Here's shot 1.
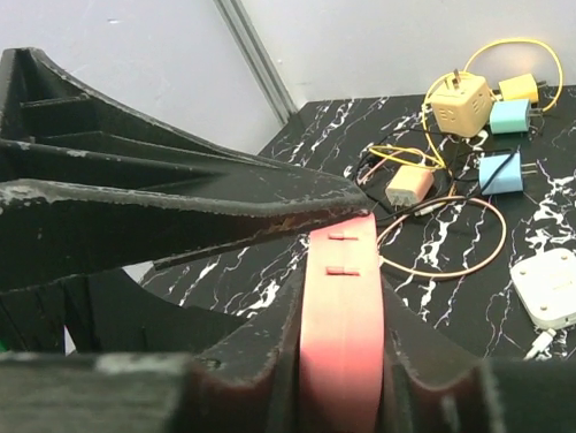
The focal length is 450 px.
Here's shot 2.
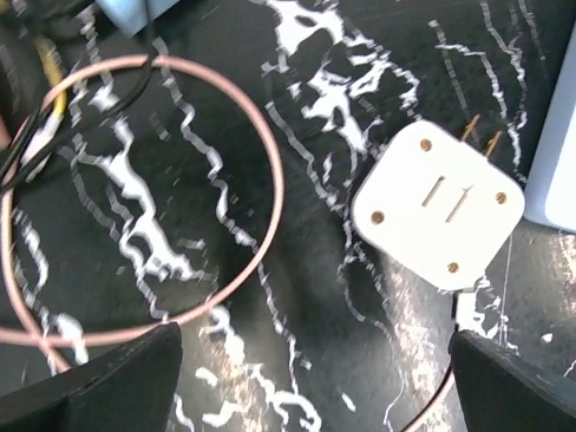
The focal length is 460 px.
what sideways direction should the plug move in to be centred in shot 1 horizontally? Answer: left
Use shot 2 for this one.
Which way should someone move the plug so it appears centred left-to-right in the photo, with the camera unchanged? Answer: left
